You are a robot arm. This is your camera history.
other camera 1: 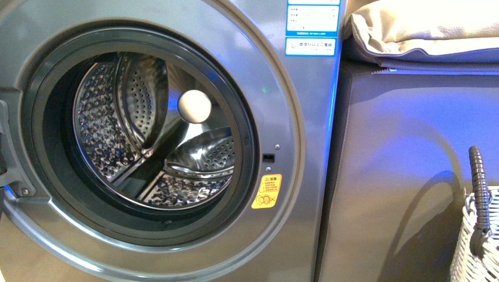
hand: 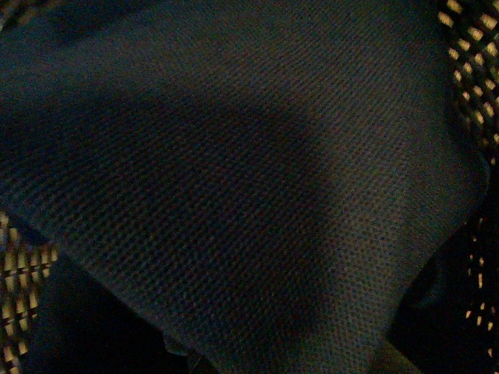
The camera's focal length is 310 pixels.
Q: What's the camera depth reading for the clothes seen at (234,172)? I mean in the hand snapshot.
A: 6.4 cm, roughly.
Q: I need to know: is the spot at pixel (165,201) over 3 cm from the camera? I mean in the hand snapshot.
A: Yes.
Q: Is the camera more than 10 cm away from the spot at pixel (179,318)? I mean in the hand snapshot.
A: No.
